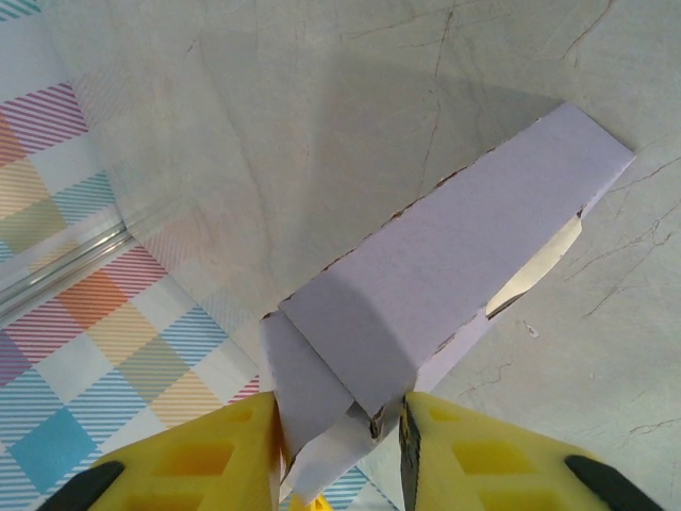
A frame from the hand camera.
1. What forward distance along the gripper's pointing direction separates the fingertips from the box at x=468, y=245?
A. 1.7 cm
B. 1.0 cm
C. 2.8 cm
C.
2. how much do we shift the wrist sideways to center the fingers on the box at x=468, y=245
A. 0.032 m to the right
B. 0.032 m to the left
A.
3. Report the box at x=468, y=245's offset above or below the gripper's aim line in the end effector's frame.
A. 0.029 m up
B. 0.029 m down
A.
